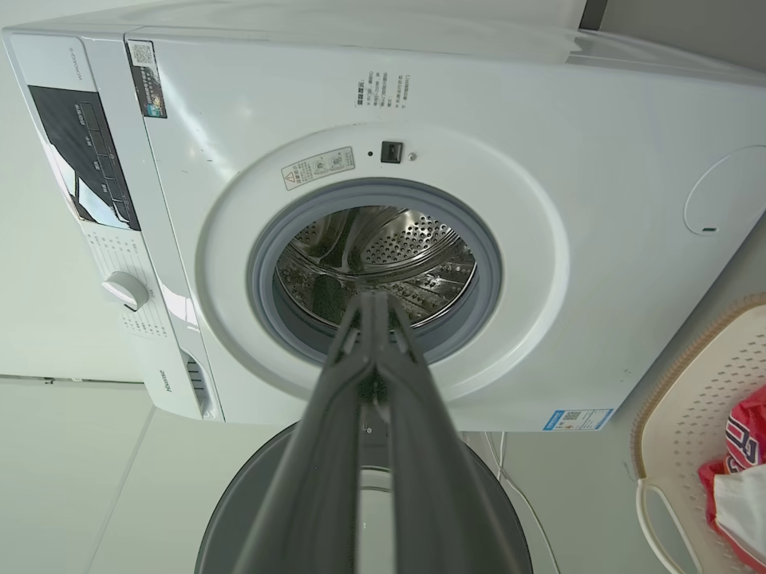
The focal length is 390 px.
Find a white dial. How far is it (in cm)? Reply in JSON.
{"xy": [122, 285], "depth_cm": 50.5}
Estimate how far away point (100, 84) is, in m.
0.37
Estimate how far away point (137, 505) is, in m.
1.29
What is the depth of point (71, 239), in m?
1.29
